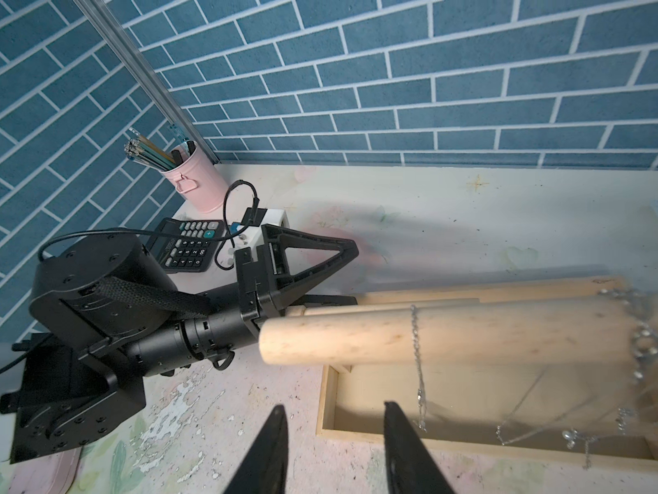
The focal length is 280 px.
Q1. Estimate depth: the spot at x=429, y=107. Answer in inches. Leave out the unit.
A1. 18

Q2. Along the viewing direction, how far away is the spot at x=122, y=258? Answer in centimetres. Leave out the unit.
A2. 18

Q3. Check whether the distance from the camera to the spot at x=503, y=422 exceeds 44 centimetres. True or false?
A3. false

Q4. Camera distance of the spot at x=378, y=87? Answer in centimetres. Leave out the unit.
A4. 45

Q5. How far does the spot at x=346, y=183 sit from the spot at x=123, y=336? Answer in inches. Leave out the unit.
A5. 17

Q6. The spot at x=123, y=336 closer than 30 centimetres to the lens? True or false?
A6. true

